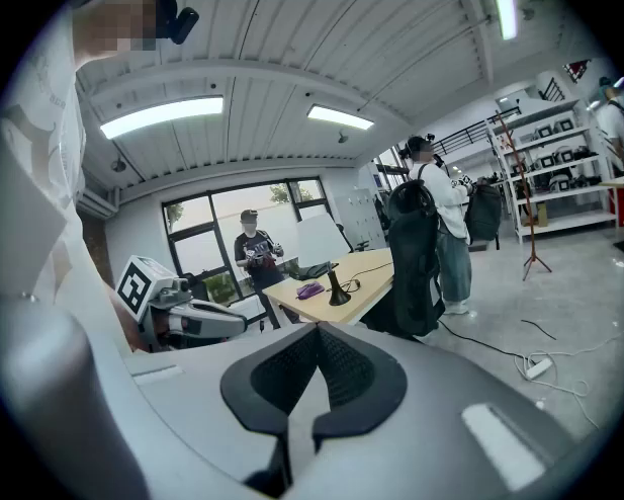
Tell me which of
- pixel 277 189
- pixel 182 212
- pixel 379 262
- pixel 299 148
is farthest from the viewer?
pixel 277 189

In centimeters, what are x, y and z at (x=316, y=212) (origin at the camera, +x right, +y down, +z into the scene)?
(9.5, -91.5, 360.4)

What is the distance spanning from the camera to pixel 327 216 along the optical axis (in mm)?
552

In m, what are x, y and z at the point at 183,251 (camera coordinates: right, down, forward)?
(-2.311, 0.034, 2.301)

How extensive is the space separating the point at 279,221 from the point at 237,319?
10.327ft

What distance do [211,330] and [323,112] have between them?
2.298 m

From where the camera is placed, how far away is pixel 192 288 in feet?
5.340

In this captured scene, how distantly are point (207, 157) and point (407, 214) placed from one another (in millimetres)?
2943

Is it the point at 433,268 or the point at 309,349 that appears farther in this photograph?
the point at 433,268

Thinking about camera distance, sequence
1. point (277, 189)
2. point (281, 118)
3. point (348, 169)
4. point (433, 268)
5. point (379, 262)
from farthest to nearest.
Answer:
point (348, 169) > point (277, 189) > point (281, 118) > point (379, 262) > point (433, 268)

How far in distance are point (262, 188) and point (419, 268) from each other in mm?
3237

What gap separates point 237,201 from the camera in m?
2.825

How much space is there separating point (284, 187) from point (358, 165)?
234.8 cm

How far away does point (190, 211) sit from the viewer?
2.403m

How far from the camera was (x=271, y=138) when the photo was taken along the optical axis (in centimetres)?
222.3

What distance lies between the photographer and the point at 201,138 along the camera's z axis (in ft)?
5.205

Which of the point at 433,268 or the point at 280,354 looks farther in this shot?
the point at 433,268

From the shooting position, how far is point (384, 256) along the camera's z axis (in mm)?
1018

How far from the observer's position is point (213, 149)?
192.3 centimetres

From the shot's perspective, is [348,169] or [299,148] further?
[348,169]

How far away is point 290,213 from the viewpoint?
332.3cm

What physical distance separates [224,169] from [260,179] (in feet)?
2.577

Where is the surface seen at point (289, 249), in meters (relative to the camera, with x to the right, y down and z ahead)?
(-0.471, -0.010, 3.208)
